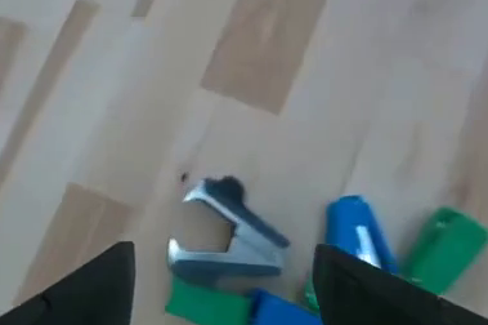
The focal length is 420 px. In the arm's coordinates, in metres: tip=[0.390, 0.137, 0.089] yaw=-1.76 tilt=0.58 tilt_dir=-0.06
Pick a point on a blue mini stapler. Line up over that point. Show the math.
Blue mini stapler: pixel (356, 234)
Where the gripper would land: (225, 268)
Offset right in the image ≈ 0.059 m
Offset up in the image ≈ 0.015 m
Image right, in the arm's axes = (cos(yaw), sin(yaw)) = (cos(-1.76), sin(-1.76)) = (-0.188, -0.982)
Image up, in the arm's axes = (-sin(yaw), cos(yaw)) = (0.982, -0.188)
Move = offset right · image right + offset up · image up = 0.059 · (-0.188, -0.982) + 0.015 · (0.982, -0.188) = (0.004, -0.061) m
Goal = tip + move = (0.390, 0.137) + (0.004, -0.061) = (0.394, 0.076) m
Distance to move = √(0.004² + (-0.061)²) = 0.061 m
Already lined up (within 0.02 m)? 0.061 ≥ 0.02, so no
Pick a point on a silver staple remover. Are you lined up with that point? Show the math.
Silver staple remover: pixel (253, 252)
Where the gripper would land: (225, 268)
Offset right in the image ≈ 0.013 m
Offset up in the image ≈ 0.008 m
Image right, in the arm's axes = (cos(yaw), sin(yaw)) = (cos(-1.76), sin(-1.76)) = (-0.188, -0.982)
Image up, in the arm's axes = (-sin(yaw), cos(yaw)) = (0.982, -0.188)
Move = offset right · image right + offset up · image up = 0.013 · (-0.188, -0.982) + 0.008 · (0.982, -0.188) = (0.005, -0.014) m
Goal = tip + move = (0.390, 0.137) + (0.005, -0.014) = (0.395, 0.123) m
Distance to move = √(0.005² + (-0.014)²) = 0.015 m
Lined up (within 0.02 m)? 0.015 < 0.02, so yes
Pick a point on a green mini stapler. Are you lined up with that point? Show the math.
Green mini stapler: pixel (444, 245)
Where the gripper would land: (225, 268)
Offset right in the image ≈ 0.095 m
Offset up in the image ≈ 0.009 m
Image right, in the arm's axes = (cos(yaw), sin(yaw)) = (cos(-1.76), sin(-1.76)) = (-0.188, -0.982)
Image up, in the arm's axes = (-sin(yaw), cos(yaw)) = (0.982, -0.188)
Move = offset right · image right + offset up · image up = 0.095 · (-0.188, -0.982) + 0.009 · (0.982, -0.188) = (-0.009, -0.095) m
Goal = tip + move = (0.390, 0.137) + (-0.009, -0.095) = (0.381, 0.042) m
Distance to move = √((-0.009)² + (-0.095)²) = 0.095 m
Lined up (within 0.02 m)? 0.095 ≥ 0.02, so no
